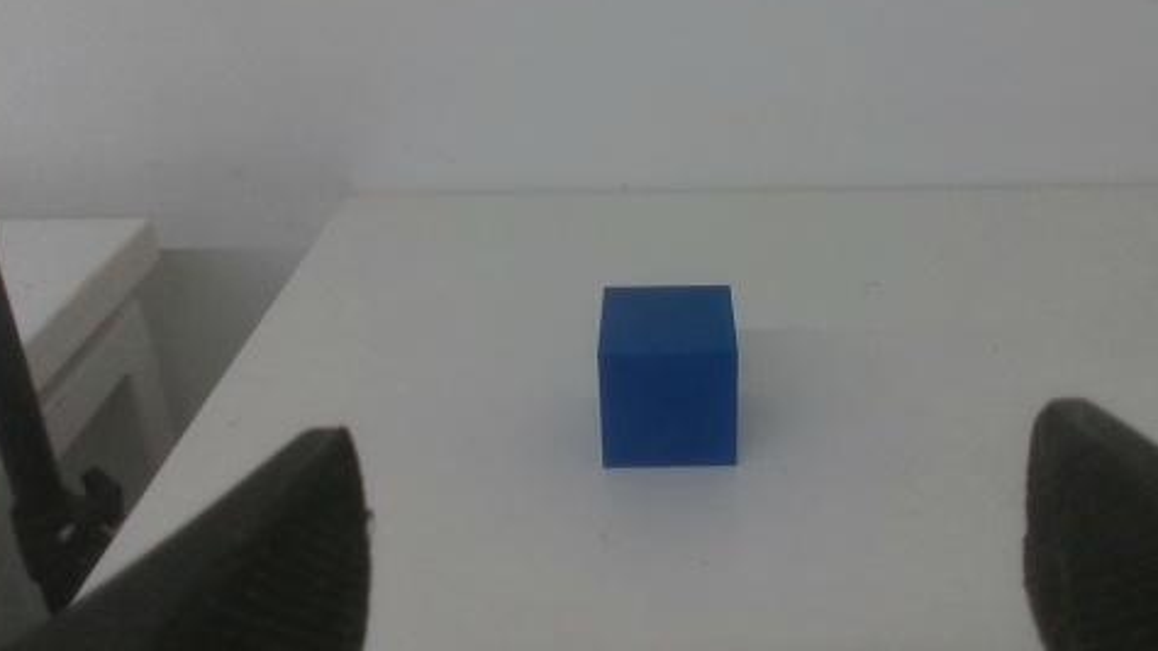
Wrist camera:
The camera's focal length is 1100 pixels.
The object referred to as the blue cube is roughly 70 millimeters long.
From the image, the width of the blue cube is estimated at 50 millimeters.
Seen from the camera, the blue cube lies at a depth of 402 millimeters.
